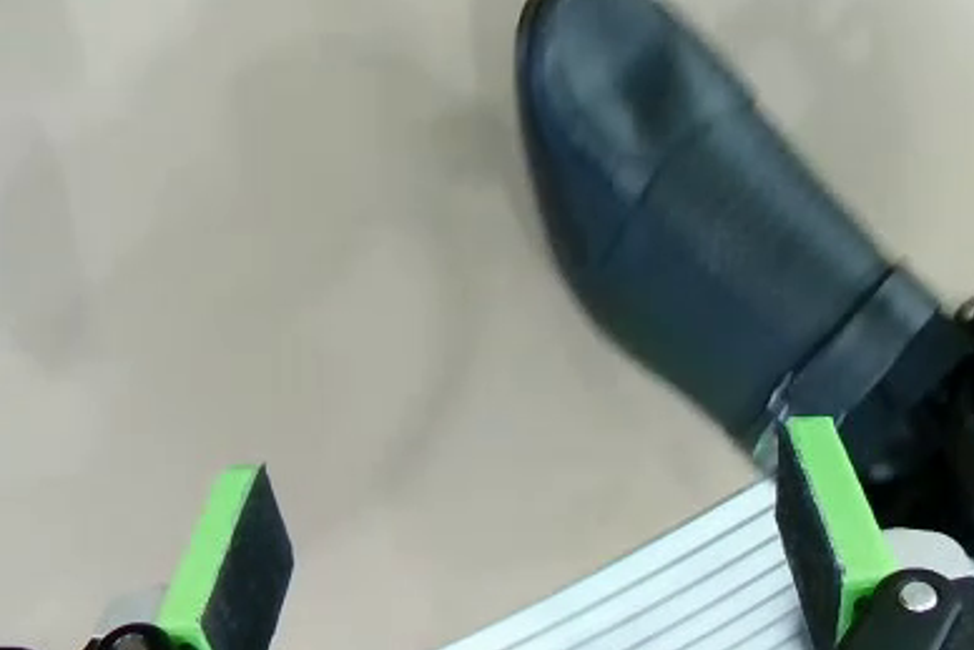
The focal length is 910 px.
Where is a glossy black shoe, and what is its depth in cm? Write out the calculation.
Position in the image: (721, 267)
Endpoints: (518, 31), (892, 455)
Span in the image = √((892 - 518)² + (455 - 31)²) = 565 px
Actual span ≈ 19.6 cm
Distance = focal length × actual span / span in the image = 910 × 19.6 / 565 = 31.6 cm
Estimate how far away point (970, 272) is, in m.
0.476
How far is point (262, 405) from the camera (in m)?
0.361
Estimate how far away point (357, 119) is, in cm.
34.8
